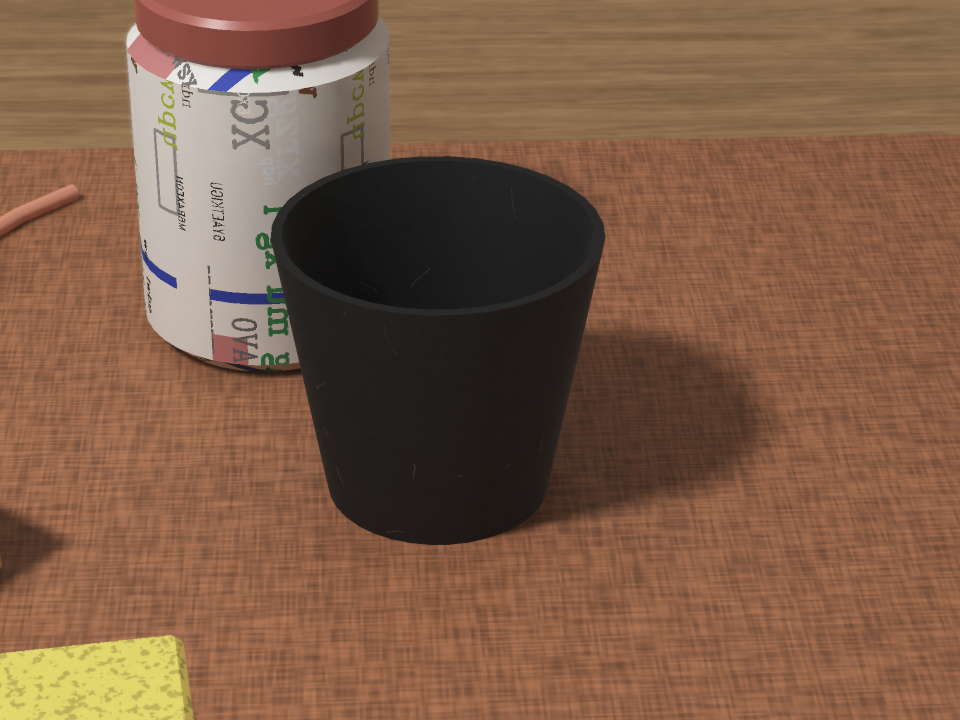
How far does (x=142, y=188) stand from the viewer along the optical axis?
74.5 centimetres

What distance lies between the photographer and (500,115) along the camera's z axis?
8.052 ft

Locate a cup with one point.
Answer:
(437,380)

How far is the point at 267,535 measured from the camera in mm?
685

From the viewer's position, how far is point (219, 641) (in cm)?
64.3

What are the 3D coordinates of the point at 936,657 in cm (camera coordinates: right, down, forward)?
(12.0, 7.8, 64.1)

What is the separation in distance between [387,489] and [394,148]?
0.250 metres

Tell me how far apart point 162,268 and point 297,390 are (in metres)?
0.056

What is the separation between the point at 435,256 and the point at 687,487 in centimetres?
10.0

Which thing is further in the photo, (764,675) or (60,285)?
(60,285)

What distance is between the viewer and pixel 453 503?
0.671 metres

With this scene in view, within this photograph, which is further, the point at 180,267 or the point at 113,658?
the point at 180,267

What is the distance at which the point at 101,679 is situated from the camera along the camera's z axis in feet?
1.864

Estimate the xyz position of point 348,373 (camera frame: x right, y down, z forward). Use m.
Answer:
(-0.035, 0.004, 0.649)

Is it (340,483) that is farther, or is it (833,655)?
(340,483)

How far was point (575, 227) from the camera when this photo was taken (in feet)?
2.241

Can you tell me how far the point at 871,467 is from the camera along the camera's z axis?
0.717 m

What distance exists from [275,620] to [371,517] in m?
0.047
